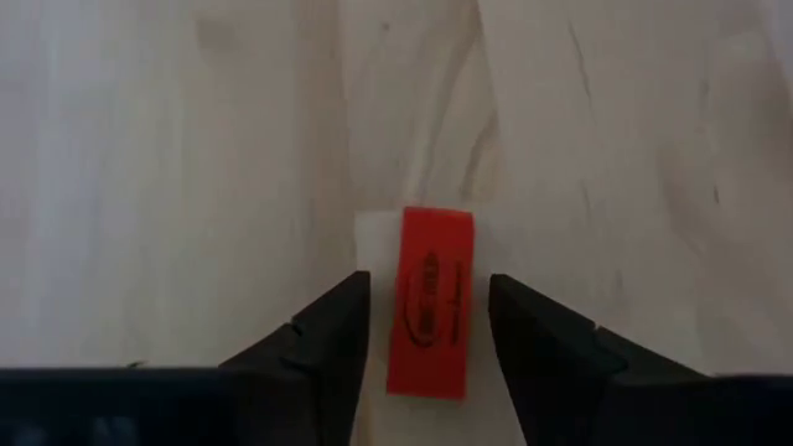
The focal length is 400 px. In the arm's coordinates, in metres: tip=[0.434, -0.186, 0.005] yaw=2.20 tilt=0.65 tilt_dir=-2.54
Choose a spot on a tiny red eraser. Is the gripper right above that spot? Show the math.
Tiny red eraser: pixel (431, 301)
Spot straight below the gripper: (436, 296)
Error right in the picture ~ -0.001 m
Error up in the picture ~ -0.002 m
Picture right, in the arm's axes = (cos(yaw), sin(yaw)) = (cos(2.20), sin(2.20)) = (-0.589, 0.808)
Picture up, in the arm's axes = (-sin(yaw), cos(yaw)) = (-0.808, -0.589)
Move = error right * picture right + error up * picture up = -0.001 * (-0.589, 0.808) + (-0.002) * (-0.808, -0.589) = (0.002, 0.000) m
Goal = tip + move = (0.434, -0.186) + (0.002, 0.000) = (0.436, -0.186) m
Distance to move = sqrt(0.002**2 + 0.000**2) = 0.002 m
Lined up (within 0.02 m)? 0.002 < 0.02, so yes
